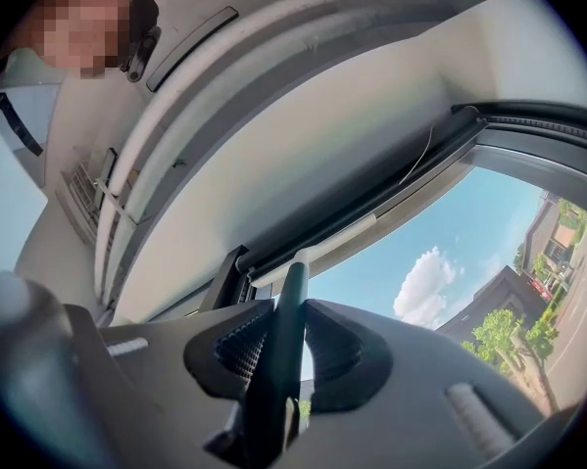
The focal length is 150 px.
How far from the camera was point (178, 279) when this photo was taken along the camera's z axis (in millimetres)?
521

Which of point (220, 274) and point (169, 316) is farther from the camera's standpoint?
point (169, 316)

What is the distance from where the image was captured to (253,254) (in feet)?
1.146

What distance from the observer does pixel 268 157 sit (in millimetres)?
327

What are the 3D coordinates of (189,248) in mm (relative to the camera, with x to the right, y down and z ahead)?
(-356, 49, 446)

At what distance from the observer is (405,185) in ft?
0.763

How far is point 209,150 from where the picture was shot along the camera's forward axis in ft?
1.693

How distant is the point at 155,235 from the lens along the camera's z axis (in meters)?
0.415

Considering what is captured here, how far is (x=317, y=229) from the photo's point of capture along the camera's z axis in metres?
0.296

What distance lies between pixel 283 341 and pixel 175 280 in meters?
0.675

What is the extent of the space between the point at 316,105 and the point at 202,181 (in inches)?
13.49

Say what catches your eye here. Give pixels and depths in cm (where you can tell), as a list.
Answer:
- handle [285, 325]: 9.9 cm
- blade [323, 244]

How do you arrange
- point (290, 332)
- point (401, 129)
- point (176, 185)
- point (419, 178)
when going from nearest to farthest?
point (290, 332) → point (419, 178) → point (401, 129) → point (176, 185)

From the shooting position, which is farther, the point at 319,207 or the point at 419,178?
the point at 319,207

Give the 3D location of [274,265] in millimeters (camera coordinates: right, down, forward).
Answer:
(-41, 69, 321)

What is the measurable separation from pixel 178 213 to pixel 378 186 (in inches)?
21.08

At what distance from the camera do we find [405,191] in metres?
0.239

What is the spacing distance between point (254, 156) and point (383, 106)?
0.355m
